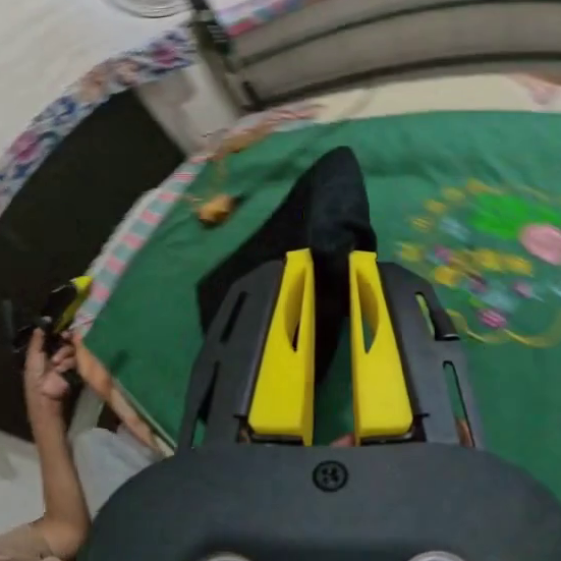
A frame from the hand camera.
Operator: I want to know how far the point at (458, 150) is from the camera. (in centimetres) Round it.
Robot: The point at (458, 150) sits about 39 cm away.
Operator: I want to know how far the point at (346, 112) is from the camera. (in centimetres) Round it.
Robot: The point at (346, 112) sits about 65 cm away.
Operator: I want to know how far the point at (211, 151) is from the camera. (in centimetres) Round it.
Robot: The point at (211, 151) sits about 93 cm away.
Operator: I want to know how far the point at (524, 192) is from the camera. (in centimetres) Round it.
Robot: The point at (524, 192) sits about 29 cm away.
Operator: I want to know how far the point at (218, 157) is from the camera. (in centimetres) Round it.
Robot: The point at (218, 157) sits about 86 cm away.
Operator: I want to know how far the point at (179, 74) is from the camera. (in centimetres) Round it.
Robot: The point at (179, 74) sits about 106 cm away.
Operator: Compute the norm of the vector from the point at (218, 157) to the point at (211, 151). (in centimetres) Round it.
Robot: roughly 10 cm
